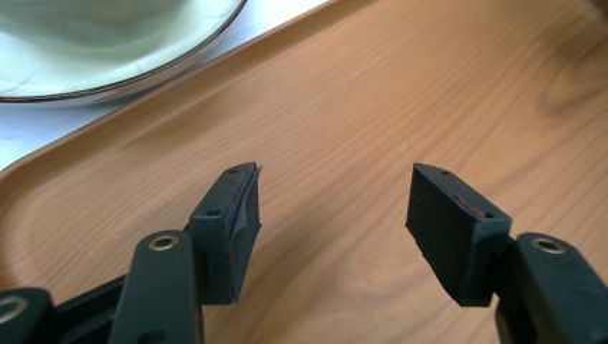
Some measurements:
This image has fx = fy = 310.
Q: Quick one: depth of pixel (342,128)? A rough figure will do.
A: I'd say 16 cm.
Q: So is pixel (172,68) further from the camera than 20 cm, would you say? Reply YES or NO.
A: NO
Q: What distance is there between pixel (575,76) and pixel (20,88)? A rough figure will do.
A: They're about 31 cm apart.
